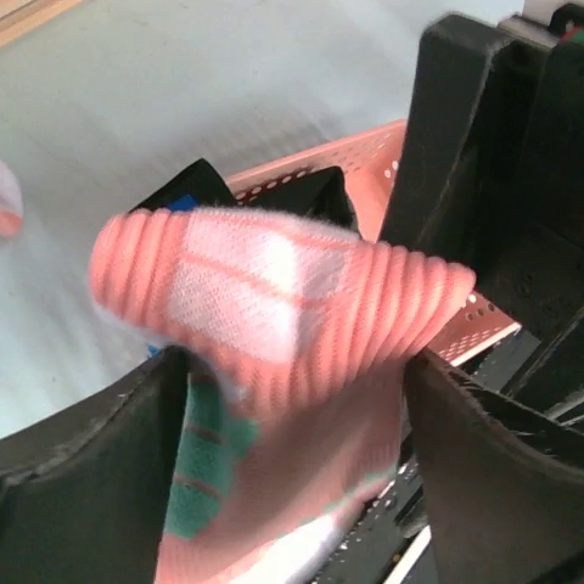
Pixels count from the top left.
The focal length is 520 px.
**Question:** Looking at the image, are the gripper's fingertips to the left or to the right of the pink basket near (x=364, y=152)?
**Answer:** left

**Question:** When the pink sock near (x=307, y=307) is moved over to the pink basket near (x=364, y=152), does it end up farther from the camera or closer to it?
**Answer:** farther

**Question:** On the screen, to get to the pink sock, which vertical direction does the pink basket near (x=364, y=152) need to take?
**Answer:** down

